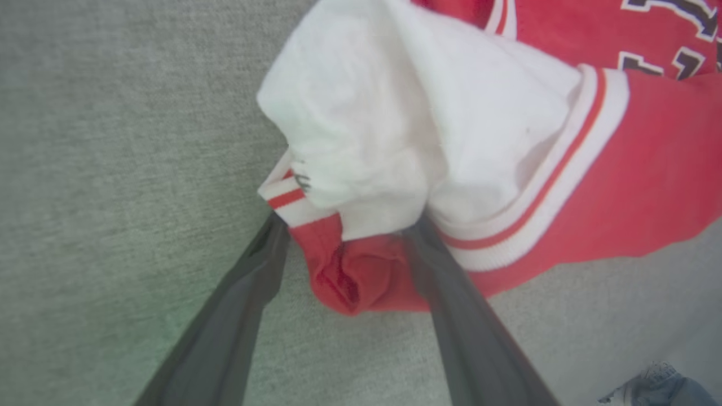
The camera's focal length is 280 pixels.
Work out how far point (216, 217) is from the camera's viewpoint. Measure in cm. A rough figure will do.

It's 9cm away.

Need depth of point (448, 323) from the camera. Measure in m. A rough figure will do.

Roughly 0.07m from the viewpoint.

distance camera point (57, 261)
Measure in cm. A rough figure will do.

Approximately 8cm.

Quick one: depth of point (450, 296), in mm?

Maybe 67mm.

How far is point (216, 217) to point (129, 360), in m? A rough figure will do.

Best guess: 0.06m.

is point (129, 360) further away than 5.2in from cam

No

